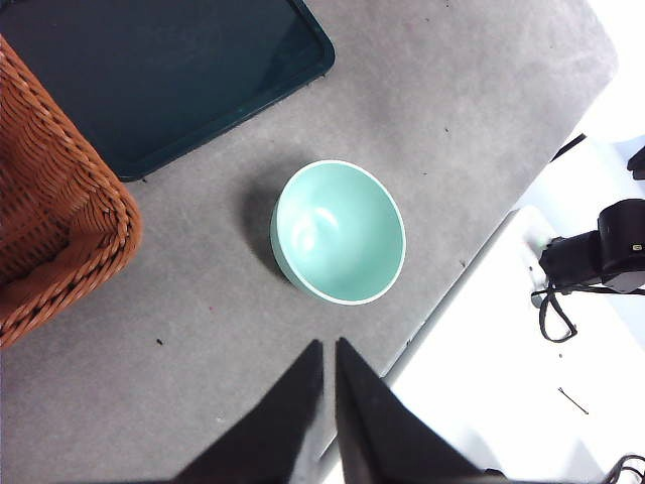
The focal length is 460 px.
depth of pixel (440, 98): 54.7 centimetres
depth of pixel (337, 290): 39.3 centimetres
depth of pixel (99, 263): 27.0 centimetres
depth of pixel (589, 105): 71.6 centimetres
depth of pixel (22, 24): 33.4 centimetres
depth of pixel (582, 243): 51.1 centimetres
